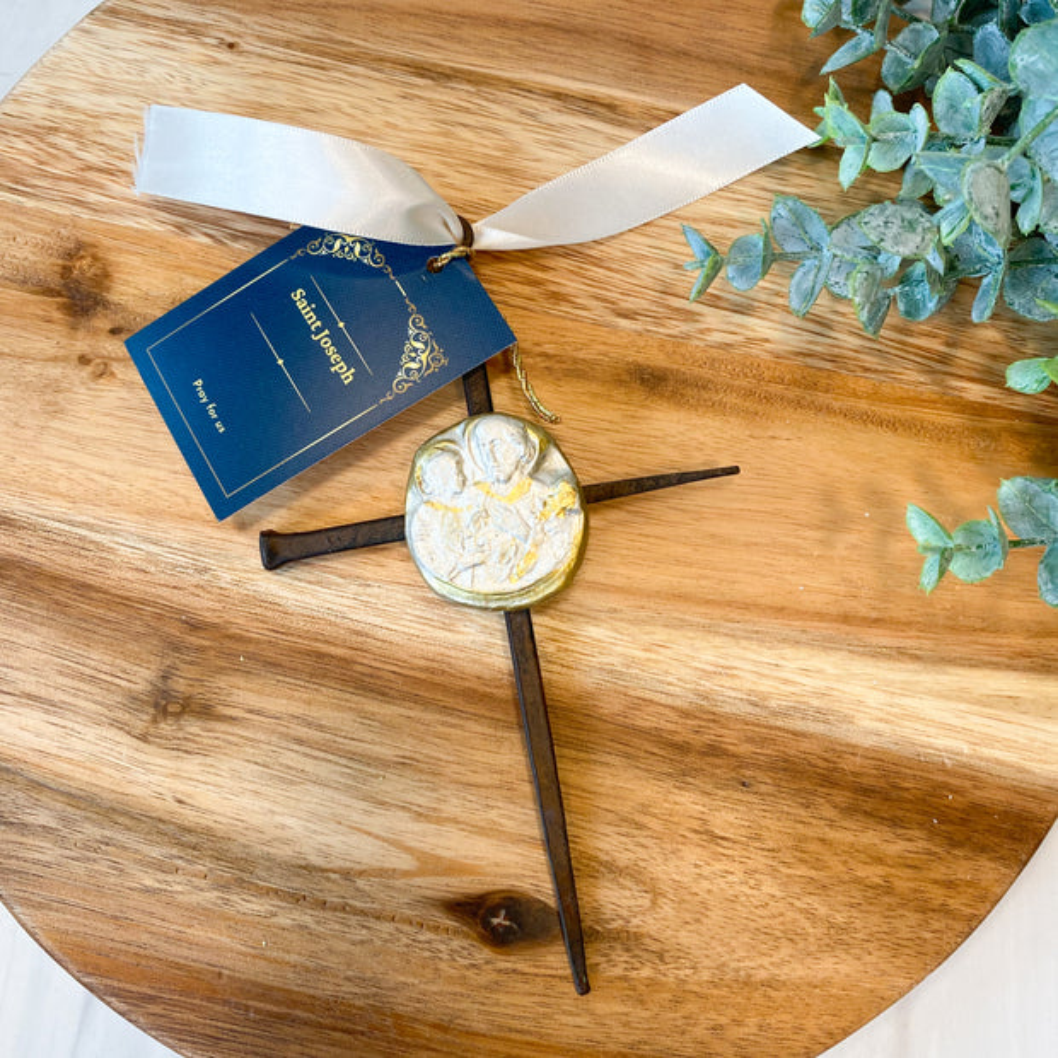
Would you say the navy blue tag at 309,354 is wider than 0.03m? Reply YES or NO.

YES

Would you say the white satin ribbon at 418,209 is wider than 0.01m? Reply YES or NO.

YES

Would you say the ribbon tail at 649,174 is wider than 0.008m? Reply YES or NO.

YES

